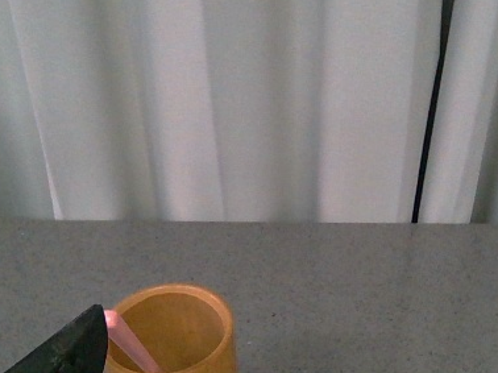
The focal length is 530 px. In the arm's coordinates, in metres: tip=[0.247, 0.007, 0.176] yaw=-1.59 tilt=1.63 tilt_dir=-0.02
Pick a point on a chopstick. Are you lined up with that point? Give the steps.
Chopstick: at (129, 343)
Going straight down, the gripper lands: below the picture
Error right in the picture ≈ -0.074 m
Error up in the picture ≈ 0.104 m
Picture right, in the arm's axes = (cos(yaw), sin(yaw)) = (cos(-1.59), sin(-1.59)) = (-0.019, -1.000)
Picture up, in the arm's axes = (-sin(yaw), cos(yaw)) = (1.000, -0.019)
Move = error right · picture right + error up · picture up = -0.074 · (-0.019, -1.000) + 0.104 · (1.000, -0.019) = (0.105, 0.072) m
Goal = tip + move = (0.247, 0.007) + (0.105, 0.072) = (0.352, 0.079) m
Distance to move = √(0.105² + 0.072²) = 0.127 m
Lined up (within 0.02 m)? 0.127 ≥ 0.02, so no
